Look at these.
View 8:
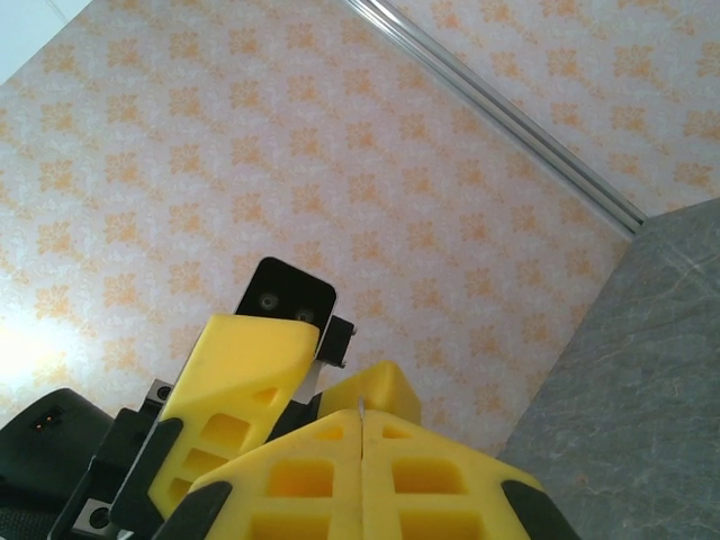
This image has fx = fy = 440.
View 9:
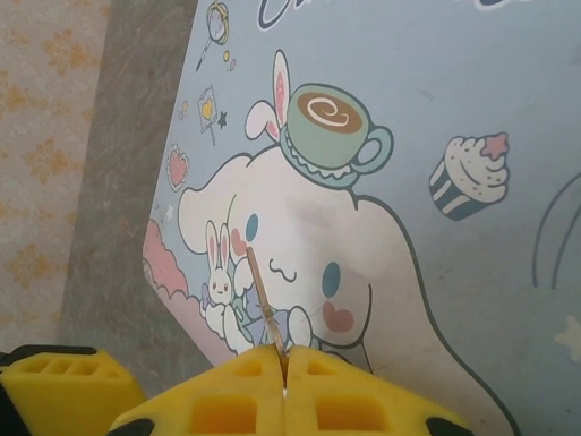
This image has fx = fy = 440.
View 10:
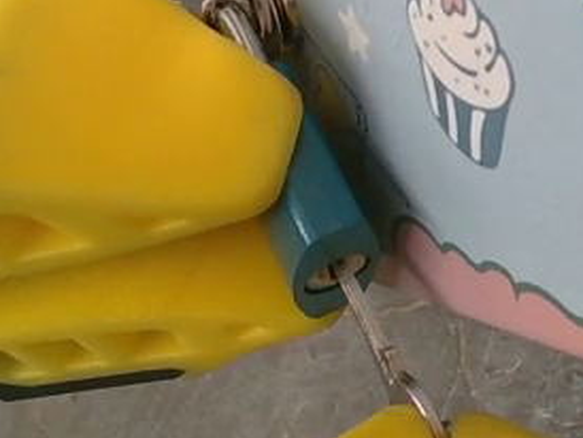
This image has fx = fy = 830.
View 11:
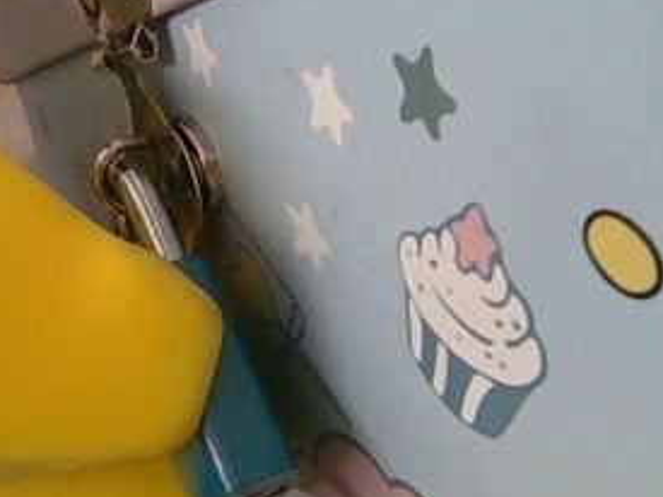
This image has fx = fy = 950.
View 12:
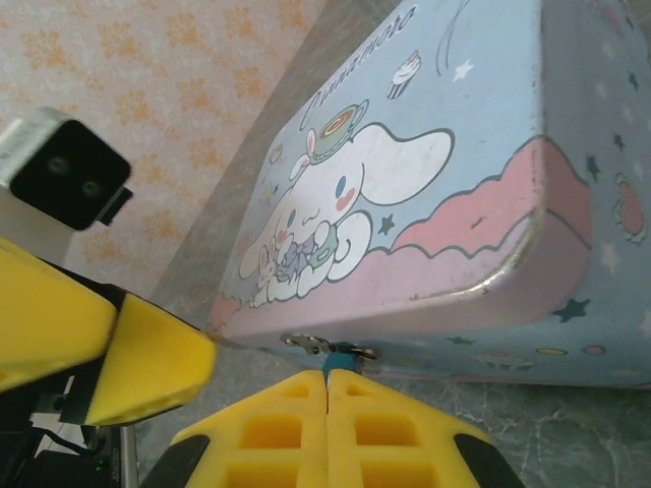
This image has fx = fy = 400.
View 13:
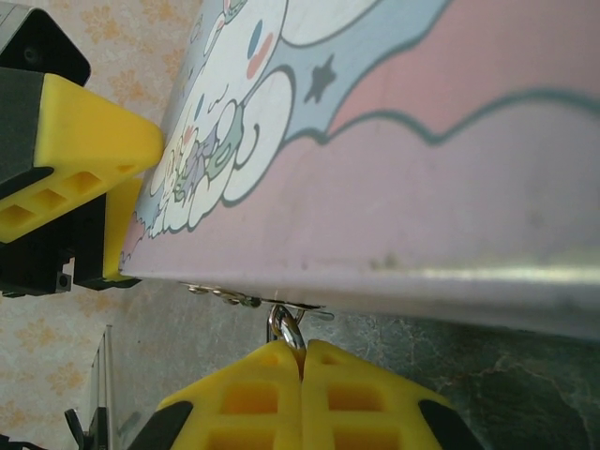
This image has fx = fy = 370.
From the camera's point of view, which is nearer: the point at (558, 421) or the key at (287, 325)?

the point at (558, 421)

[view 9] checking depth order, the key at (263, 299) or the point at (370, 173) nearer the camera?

the point at (370, 173)

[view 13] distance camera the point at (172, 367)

around 28.1cm

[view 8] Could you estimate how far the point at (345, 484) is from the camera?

around 6.4cm

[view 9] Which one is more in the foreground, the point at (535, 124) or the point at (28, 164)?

the point at (535, 124)

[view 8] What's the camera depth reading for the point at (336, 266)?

around 70.4cm

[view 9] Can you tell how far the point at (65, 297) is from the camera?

around 55.4cm

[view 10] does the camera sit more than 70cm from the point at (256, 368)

no

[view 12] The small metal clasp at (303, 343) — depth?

around 12.2cm

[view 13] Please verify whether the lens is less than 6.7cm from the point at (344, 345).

no

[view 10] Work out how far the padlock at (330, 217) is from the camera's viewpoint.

around 9.2cm

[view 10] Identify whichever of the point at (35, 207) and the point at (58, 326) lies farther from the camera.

the point at (58, 326)

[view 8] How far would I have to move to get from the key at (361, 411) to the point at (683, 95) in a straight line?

around 65.5cm

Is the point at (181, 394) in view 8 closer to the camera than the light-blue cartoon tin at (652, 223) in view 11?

no

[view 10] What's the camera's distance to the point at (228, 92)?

around 9.2cm

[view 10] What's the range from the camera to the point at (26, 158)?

around 8.7cm

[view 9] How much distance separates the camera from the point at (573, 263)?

around 6.2cm

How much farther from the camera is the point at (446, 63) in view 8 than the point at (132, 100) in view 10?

66.4cm

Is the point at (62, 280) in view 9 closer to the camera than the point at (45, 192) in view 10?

no

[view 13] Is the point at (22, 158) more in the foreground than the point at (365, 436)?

no

